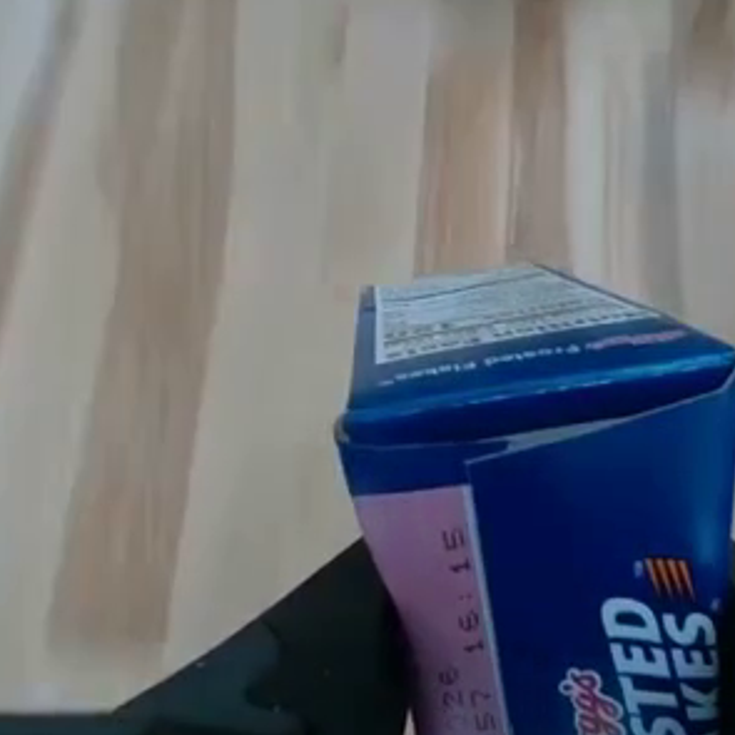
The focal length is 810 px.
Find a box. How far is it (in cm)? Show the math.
Pixel: (539, 427)
Opposite edges: (374, 558), (725, 572)
Apparent size = √((725 - 374)² + (572 - 558)²) = 351 px
True size ≈ 3.4 cm
Distance = focal length × true size / apparent size = 810 × 3.4 / 351 = 7.8 cm
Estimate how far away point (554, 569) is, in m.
0.08
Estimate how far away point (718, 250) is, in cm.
39.8
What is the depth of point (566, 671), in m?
0.08
